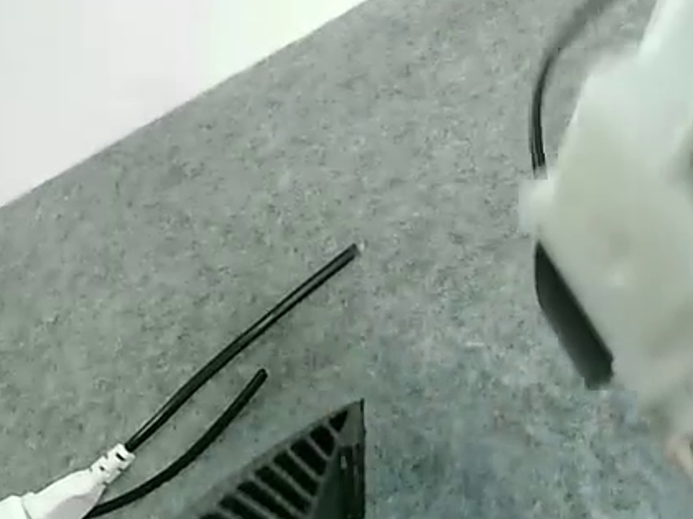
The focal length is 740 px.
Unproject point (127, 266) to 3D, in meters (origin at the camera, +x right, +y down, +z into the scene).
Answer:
(-0.110, 0.004, 0.386)

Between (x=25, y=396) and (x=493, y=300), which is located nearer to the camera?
(x=493, y=300)

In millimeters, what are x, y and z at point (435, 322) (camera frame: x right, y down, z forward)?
(35, 25, 293)

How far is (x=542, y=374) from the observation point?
260mm

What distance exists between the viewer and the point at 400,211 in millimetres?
341

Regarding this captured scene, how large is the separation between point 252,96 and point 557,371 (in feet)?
0.87

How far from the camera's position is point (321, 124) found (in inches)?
15.97

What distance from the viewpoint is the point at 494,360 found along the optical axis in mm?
271

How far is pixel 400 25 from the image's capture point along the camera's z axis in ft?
1.44

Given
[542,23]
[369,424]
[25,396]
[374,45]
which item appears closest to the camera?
[369,424]

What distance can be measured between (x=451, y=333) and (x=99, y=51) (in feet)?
0.92

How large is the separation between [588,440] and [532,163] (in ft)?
0.45

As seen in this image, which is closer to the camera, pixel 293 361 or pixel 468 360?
pixel 468 360

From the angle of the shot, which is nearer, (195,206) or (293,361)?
(293,361)

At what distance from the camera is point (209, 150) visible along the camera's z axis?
42.7 cm

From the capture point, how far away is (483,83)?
1.243ft

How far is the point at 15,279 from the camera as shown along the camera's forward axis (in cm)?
41.4

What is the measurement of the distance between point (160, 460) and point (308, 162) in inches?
6.61

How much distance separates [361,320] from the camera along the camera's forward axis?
0.31 metres

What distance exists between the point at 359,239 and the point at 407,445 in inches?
4.31

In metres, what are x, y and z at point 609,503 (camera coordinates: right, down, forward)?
(0.082, 0.076, 0.223)

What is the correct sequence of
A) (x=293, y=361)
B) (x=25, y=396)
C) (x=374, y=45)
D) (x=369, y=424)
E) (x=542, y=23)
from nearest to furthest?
(x=369, y=424) → (x=293, y=361) → (x=25, y=396) → (x=542, y=23) → (x=374, y=45)

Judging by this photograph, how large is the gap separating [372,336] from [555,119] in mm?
136
